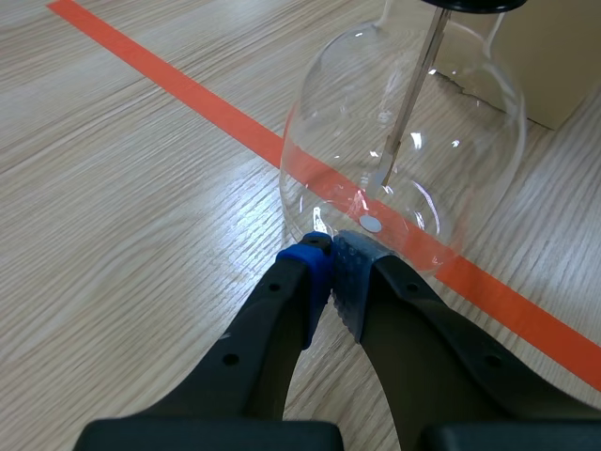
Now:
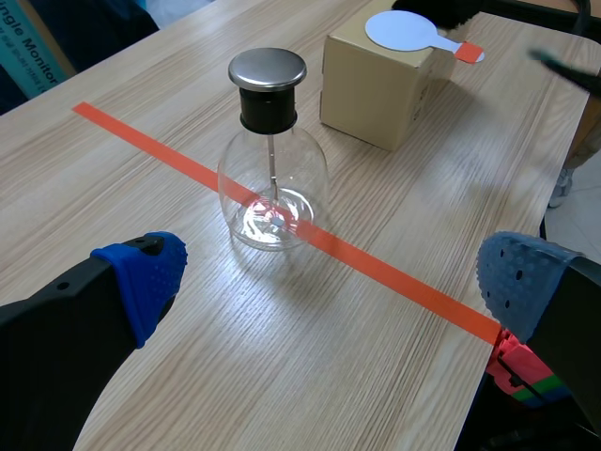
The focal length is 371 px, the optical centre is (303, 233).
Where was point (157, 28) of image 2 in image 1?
out of view
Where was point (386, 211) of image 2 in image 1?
[560, 231]
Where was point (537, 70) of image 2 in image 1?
out of view
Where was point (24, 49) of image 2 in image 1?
out of view
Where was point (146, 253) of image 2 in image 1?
on the gripper
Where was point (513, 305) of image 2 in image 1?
on the gripper
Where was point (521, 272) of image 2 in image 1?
on the gripper
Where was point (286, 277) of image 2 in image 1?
hidden
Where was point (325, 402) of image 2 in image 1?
out of view
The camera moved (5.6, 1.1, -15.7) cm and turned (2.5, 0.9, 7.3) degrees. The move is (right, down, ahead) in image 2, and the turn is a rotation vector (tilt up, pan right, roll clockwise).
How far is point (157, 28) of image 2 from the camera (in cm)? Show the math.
Same point in image 1: out of view, so can't triangulate
Depth by eye ≈ 69.7 cm
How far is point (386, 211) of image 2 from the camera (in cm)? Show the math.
Same point in image 1: (560, 231)
Lens distortion: small
With the camera's turn undone = (560, 231) rotated by (-2.5, -0.9, -7.3) degrees = (550, 215)
Shift in x = 550 − 386 = 164 px
Pixels from centre = 550 − 303 = 247 px
Depth = (focal length × move right − pixels from centre × move ahead) / shift = (371 × 5.6 − 247 × (-15.7)) / 164 = (2077.6 − (-3877.9)) / 164 = 5955.5 / 164 = 36.3 cm
